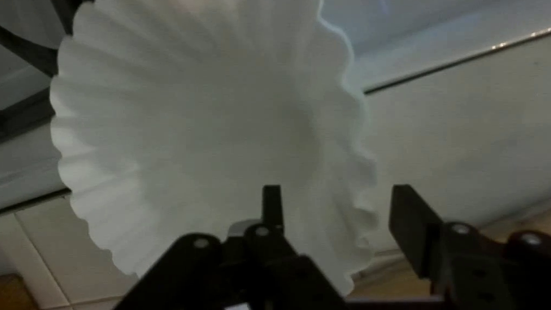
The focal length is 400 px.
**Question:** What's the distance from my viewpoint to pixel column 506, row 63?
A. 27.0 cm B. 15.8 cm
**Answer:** B

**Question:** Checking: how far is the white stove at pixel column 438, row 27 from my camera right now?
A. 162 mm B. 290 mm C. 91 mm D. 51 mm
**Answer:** A

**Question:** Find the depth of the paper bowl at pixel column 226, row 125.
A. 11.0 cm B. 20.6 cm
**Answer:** B

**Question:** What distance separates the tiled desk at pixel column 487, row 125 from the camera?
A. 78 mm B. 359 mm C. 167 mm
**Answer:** C

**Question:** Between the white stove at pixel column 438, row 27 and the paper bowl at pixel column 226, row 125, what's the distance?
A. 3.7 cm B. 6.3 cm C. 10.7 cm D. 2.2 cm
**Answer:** C

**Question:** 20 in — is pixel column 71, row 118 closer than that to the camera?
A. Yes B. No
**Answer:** A

